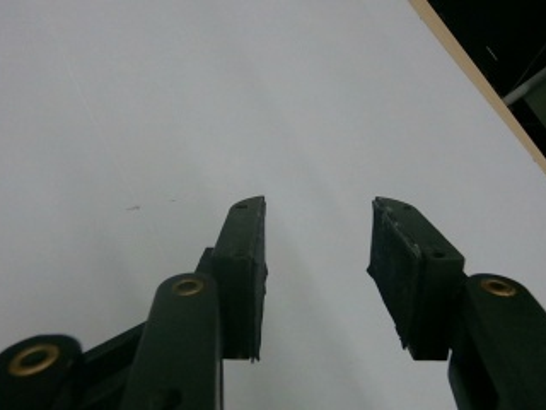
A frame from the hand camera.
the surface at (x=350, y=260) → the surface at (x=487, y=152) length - 21.4 cm
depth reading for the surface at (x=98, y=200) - 17.4 cm
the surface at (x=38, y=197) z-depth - 16.4 cm
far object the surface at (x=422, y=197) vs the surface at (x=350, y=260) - The surface at (x=422, y=197)
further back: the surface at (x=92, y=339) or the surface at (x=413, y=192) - The surface at (x=413, y=192)
